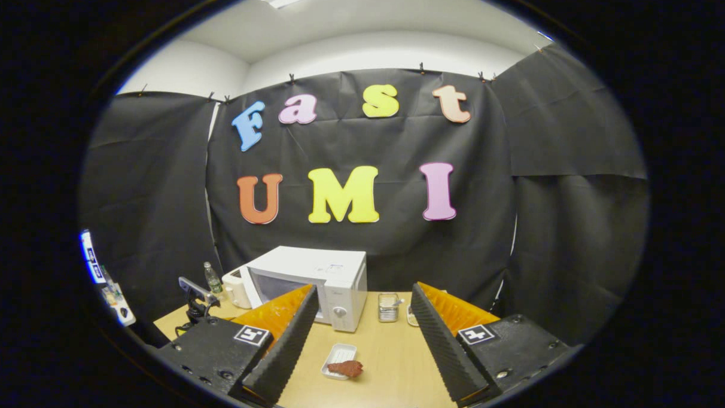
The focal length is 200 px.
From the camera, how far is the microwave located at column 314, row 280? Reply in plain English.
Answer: Along the camera's viewing axis, the microwave located at column 314, row 280 is 52.3 cm out.
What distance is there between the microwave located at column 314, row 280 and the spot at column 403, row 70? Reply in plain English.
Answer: Taking depth into account, the microwave located at column 314, row 280 and the spot at column 403, row 70 are 129.4 cm apart.
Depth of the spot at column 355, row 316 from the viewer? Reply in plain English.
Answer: In camera coordinates, the spot at column 355, row 316 has a depth of 52.4 cm.
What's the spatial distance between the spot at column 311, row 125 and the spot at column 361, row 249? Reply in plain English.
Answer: Measured point to point, the spot at column 311, row 125 and the spot at column 361, row 249 are 79.5 cm apart.
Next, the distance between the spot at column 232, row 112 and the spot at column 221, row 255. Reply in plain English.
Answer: The actual distance between the spot at column 232, row 112 and the spot at column 221, row 255 is close to 118.4 cm.
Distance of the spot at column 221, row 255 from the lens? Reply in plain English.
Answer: From the viewpoint of this photo, the spot at column 221, row 255 is 105.8 cm away.
